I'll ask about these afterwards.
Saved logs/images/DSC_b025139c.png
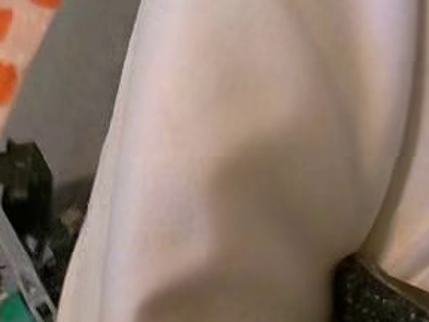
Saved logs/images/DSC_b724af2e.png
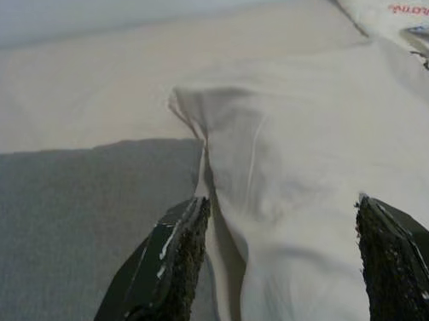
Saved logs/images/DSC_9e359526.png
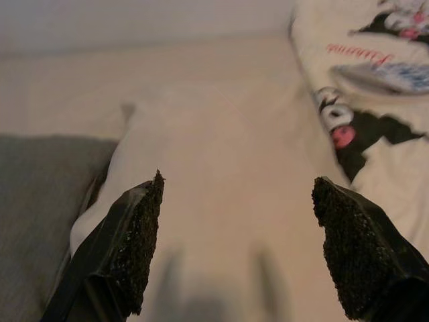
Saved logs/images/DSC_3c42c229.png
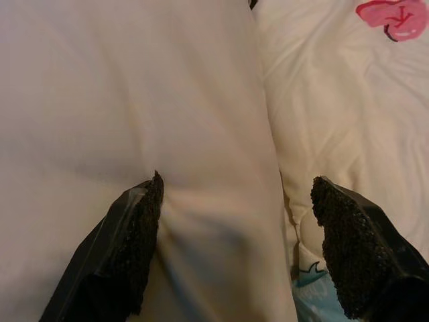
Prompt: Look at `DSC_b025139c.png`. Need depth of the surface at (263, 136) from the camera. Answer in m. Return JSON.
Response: {"result_m": 0.093}

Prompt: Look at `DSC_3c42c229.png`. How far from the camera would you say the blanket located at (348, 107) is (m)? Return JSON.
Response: {"result_m": 0.225}

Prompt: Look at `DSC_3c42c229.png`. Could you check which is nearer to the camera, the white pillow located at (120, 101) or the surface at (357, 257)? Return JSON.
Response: {"result": "surface at (357, 257)"}

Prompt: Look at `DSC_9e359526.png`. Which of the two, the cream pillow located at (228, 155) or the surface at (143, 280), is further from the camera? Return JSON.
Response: {"result": "cream pillow located at (228, 155)"}

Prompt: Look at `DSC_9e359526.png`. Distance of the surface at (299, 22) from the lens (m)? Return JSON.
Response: {"result_m": 0.792}

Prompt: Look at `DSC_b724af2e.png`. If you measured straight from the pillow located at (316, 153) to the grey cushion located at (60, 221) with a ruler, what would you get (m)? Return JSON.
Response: {"result_m": 0.253}

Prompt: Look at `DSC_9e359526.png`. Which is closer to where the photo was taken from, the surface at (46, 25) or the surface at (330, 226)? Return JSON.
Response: {"result": "surface at (330, 226)"}

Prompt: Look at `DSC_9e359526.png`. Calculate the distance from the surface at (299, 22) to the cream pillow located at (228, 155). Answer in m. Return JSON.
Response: {"result_m": 0.655}

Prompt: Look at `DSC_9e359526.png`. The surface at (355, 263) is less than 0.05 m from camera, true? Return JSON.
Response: {"result": false}

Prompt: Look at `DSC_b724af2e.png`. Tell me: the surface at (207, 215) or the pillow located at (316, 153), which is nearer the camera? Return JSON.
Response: {"result": "surface at (207, 215)"}

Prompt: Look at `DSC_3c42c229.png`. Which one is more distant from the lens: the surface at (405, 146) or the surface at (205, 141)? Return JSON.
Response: {"result": "surface at (405, 146)"}

